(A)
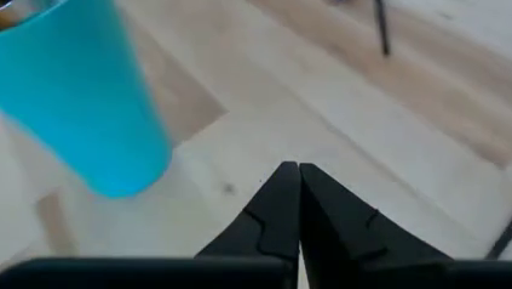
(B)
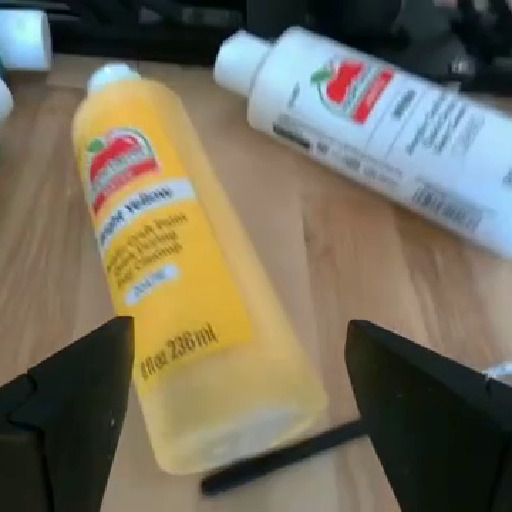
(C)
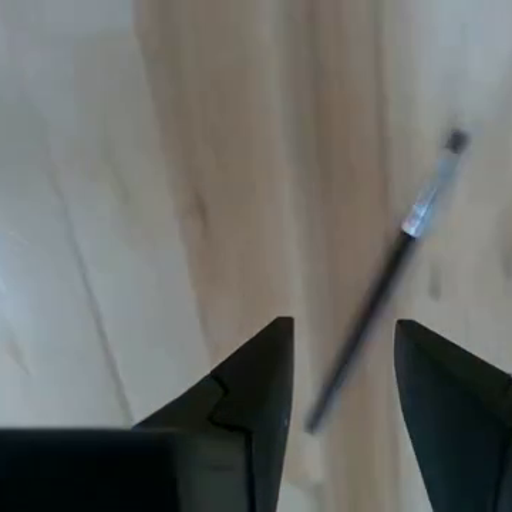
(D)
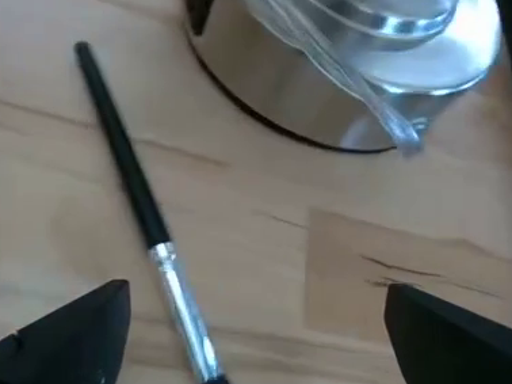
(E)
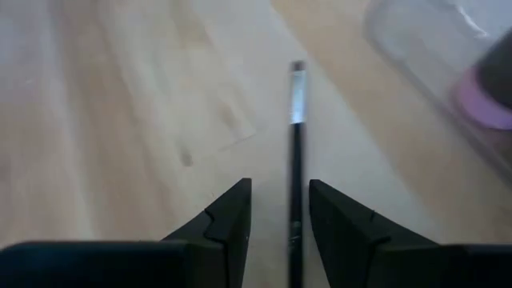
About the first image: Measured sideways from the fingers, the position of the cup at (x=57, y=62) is 0.093 meters to the left.
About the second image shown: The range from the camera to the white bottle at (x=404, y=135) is 0.187 meters.
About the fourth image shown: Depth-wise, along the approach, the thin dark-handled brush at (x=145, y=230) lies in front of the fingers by 0.027 meters.
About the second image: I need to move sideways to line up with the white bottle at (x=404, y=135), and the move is 0.074 meters to the right.
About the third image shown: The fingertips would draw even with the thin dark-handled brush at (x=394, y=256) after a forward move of 0.062 meters.
